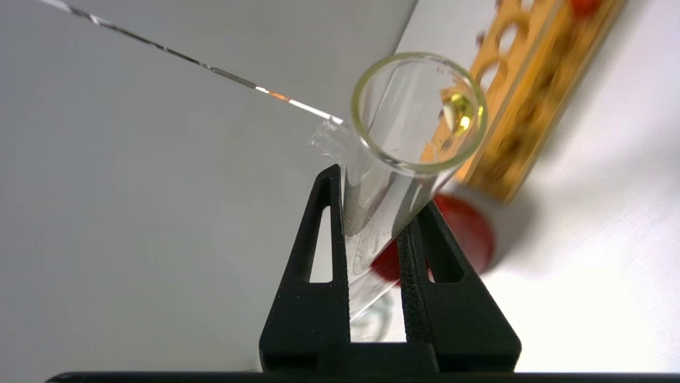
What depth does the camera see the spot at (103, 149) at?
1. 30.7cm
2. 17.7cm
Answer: 1
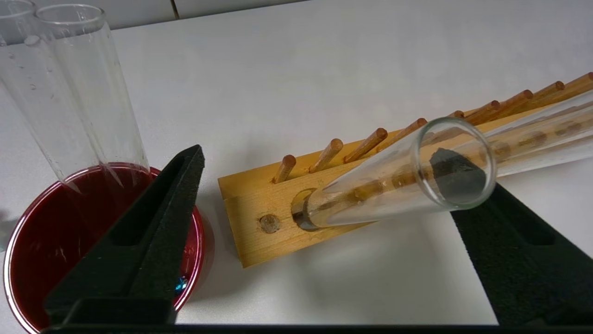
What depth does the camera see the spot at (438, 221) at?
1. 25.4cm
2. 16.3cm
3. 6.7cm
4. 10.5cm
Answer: 1
